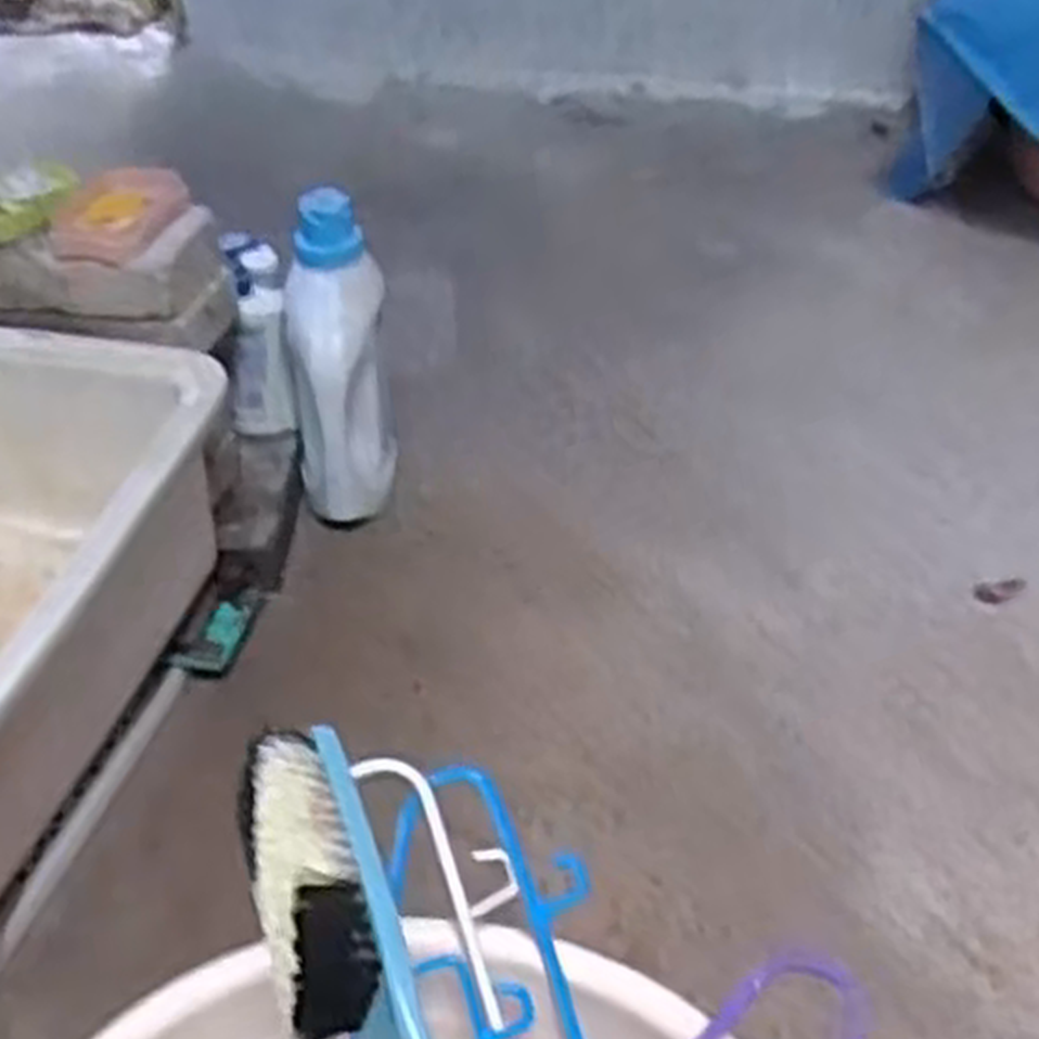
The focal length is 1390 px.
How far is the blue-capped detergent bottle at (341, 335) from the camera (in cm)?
126.9
